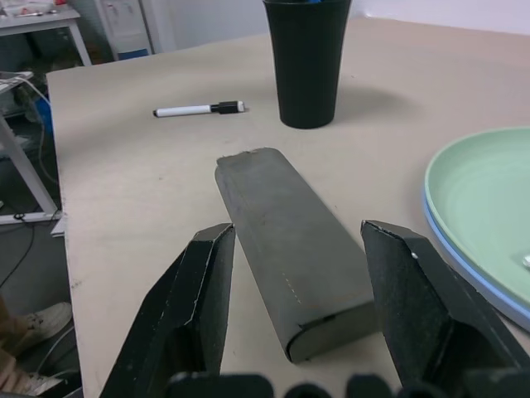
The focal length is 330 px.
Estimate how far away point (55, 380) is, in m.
0.782
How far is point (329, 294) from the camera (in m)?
0.140
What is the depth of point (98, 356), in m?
0.164
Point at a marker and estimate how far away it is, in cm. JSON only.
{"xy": [233, 107], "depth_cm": 38.6}
